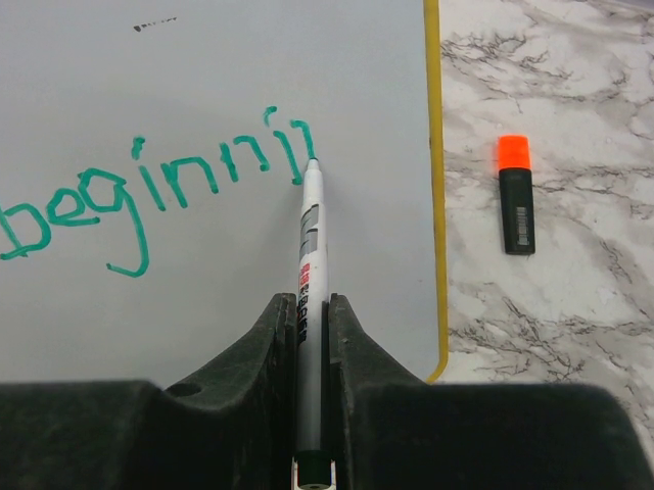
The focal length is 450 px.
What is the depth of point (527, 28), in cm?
44.4
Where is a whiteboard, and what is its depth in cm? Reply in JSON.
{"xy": [103, 116], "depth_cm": 16.5}
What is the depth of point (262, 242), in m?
0.210
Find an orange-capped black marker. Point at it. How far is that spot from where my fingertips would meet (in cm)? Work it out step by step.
Where the fingertips would meet: pixel (316, 304), depth ≈ 14.9 cm
Orange-capped black marker: pixel (513, 147), depth ≈ 38.2 cm
Ahead = object depth - fingertip depth = 38.2 - 14.9 = 23.3 cm
Right of the fingertips ≈ 16.2 cm
Down from the fingertips ≈ -10.6 cm
Straight-line distance = sqrt(ahead^2 + right^2 + down^2) = sqrt(23.3^2 + 16.2^2 + (-10.6)^2) = 30.3 cm
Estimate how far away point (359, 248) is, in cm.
22.4
